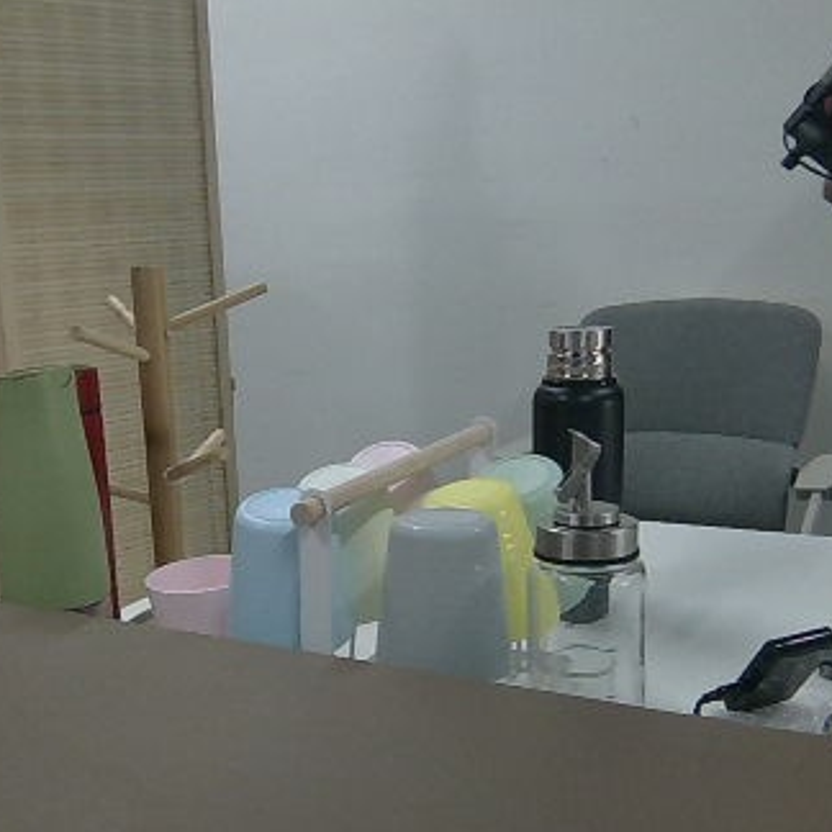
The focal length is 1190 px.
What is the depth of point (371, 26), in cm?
250.6
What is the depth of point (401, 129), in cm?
252.6
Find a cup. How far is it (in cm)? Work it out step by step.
Pixel: (442, 586)
Edges: (386, 584), (503, 597)
Apparent size = √((503 − 386)² + (597 − 584)²) = 118 px
Actual size ≈ 6.1 cm
Depth = focal length × actual size / apparent size = 1190 × 6.1 / 118 = 61.5 cm
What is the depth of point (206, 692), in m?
0.57
